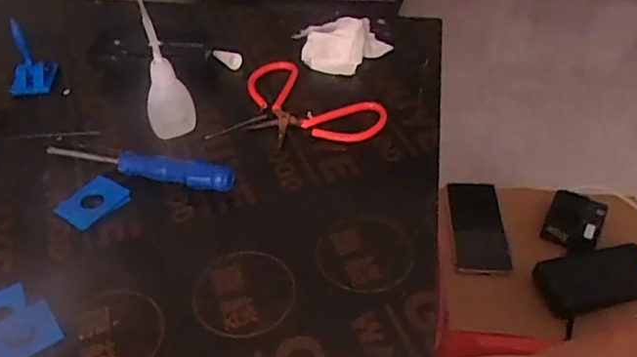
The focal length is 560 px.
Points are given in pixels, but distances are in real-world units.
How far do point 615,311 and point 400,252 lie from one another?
488 millimetres

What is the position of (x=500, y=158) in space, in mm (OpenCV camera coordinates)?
(484, -53, 1485)

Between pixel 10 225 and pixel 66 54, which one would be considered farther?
pixel 66 54

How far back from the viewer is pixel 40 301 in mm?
339

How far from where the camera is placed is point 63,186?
0.411 meters

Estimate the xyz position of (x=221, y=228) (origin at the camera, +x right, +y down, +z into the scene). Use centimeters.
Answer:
(-6.7, 3.5, 38.3)

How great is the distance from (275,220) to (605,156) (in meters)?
1.362

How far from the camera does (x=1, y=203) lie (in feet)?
1.312

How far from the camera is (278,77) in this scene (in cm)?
50.3

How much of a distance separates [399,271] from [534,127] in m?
1.323

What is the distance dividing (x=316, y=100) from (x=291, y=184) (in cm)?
10.3

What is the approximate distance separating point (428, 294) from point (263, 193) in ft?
0.459

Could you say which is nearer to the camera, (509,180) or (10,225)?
(10,225)

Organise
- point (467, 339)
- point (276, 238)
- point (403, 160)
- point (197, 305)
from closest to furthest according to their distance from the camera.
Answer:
1. point (197, 305)
2. point (276, 238)
3. point (403, 160)
4. point (467, 339)

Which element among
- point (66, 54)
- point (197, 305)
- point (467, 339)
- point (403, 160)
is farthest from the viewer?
point (467, 339)

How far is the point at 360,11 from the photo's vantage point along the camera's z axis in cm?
205.8

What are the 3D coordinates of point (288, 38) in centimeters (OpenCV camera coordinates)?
(-2.9, -13.8, 54.9)

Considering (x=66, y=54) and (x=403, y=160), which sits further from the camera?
(x=66, y=54)

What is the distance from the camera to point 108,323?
328 millimetres

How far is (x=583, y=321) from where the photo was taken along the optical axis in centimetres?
70.7

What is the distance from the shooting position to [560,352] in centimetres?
32.7

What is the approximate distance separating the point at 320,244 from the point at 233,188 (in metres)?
0.081

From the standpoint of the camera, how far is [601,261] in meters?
0.742
